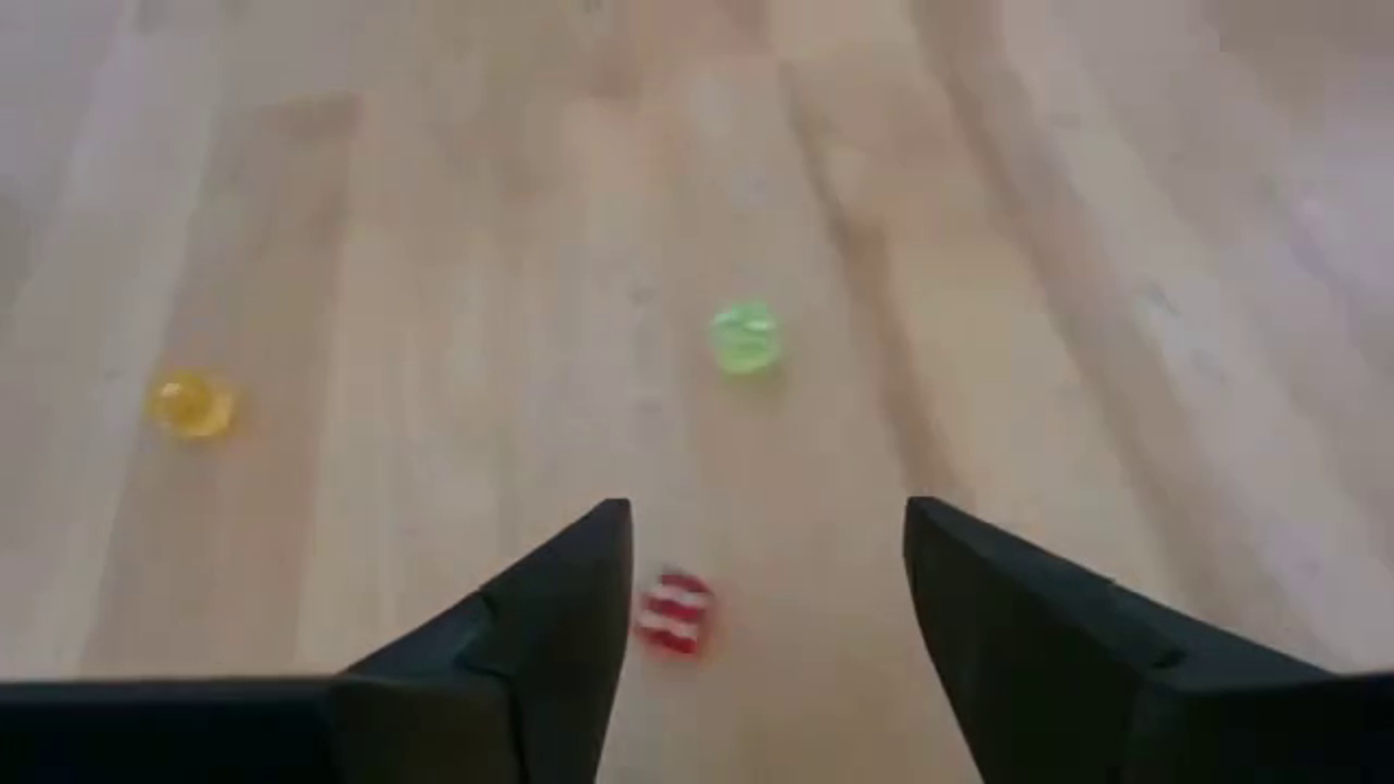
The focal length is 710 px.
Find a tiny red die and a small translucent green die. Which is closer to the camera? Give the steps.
Tiny red die: pixel (676, 602), depth ≈ 15.1 cm
Small translucent green die: pixel (748, 347), depth ≈ 17.2 cm
Compare the depths: 15.1 < 17.2
Closer to the camera: tiny red die
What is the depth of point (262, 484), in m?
0.17
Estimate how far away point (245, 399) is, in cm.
18.1
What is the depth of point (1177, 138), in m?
0.20
